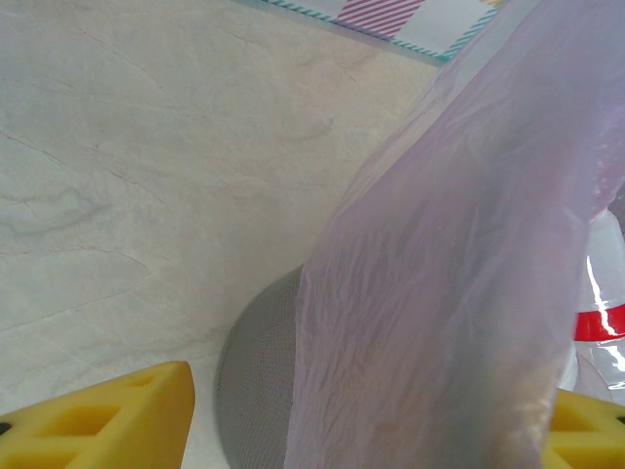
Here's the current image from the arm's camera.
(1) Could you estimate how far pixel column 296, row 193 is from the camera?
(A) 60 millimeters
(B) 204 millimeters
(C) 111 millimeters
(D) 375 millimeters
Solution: D
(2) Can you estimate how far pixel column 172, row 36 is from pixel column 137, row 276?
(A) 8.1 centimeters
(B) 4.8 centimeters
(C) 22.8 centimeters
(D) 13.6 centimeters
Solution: C
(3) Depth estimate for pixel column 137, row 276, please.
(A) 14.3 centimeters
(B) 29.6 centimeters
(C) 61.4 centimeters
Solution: B
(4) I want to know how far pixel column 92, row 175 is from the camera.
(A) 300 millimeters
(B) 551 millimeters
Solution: A
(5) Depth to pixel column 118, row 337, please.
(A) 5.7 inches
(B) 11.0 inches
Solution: B
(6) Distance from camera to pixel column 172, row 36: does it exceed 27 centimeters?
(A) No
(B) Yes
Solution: B
